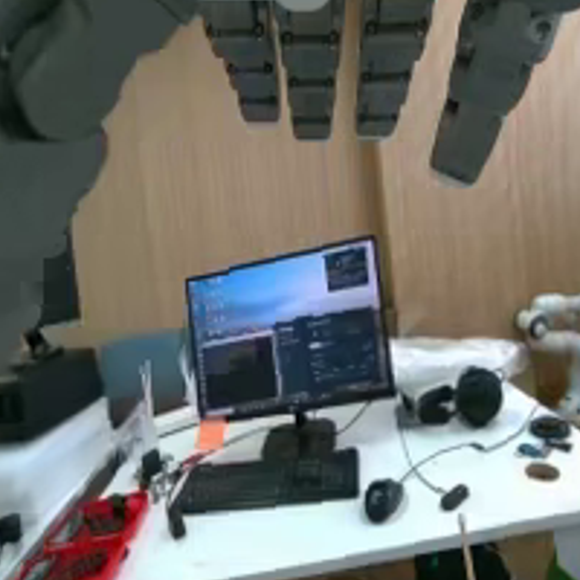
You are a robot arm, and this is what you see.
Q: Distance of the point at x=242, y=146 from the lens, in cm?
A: 276.5 centimeters
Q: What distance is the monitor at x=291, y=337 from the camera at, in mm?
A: 1084 millimeters
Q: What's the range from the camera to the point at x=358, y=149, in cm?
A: 276.0 centimeters
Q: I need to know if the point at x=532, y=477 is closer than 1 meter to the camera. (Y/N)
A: Y
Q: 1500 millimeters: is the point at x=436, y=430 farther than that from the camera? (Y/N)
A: N
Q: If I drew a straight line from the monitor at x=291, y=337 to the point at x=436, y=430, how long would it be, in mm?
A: 413 millimeters
